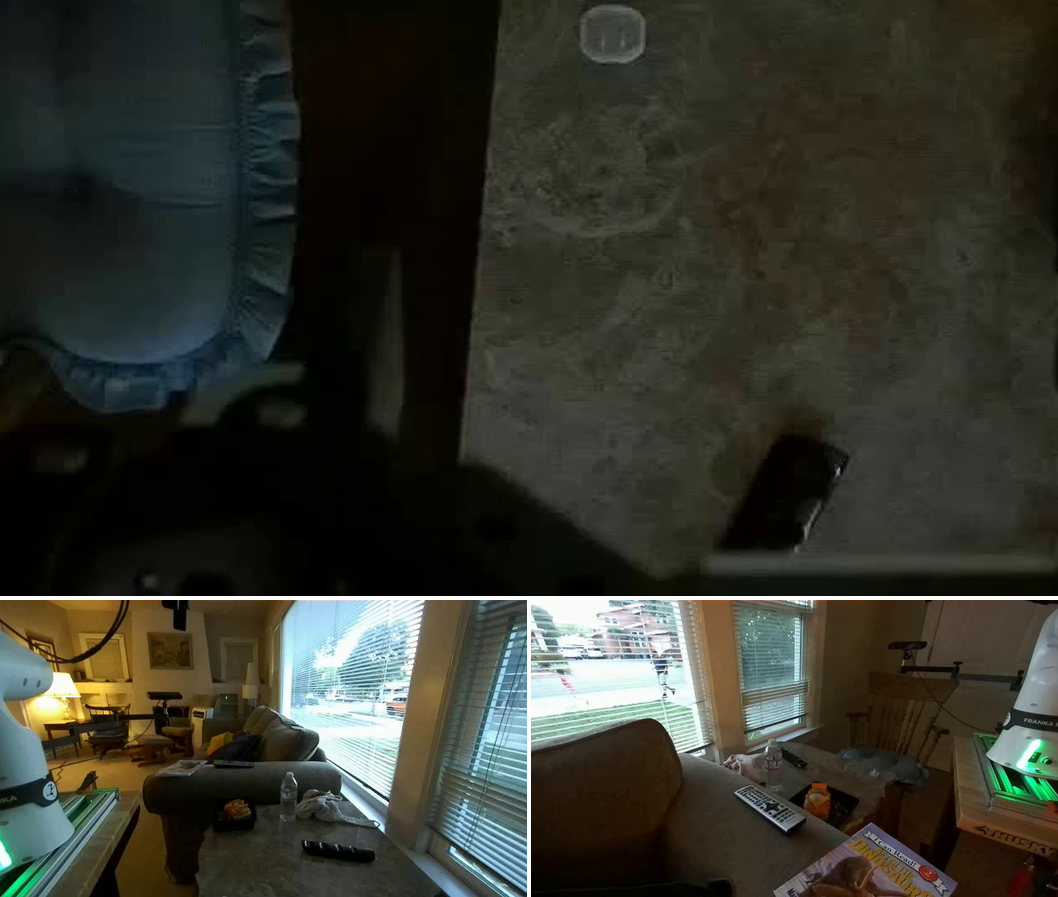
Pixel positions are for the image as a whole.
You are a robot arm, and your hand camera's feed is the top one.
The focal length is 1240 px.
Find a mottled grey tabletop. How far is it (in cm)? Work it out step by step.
Pixel: (768, 188)
Edges: (480, 216), (1053, 267)
Size in the image = sqrt((1053 - 480)**2 + (267 - 216)**2) = 575 px
Real size ~ 36.0 cm
Depth = focal length * real size / size in the image = 1240 * 36.0 / 575 = 77.6 cm
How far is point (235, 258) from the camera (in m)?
0.95
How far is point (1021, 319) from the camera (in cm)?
78.4
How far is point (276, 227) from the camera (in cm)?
94.0
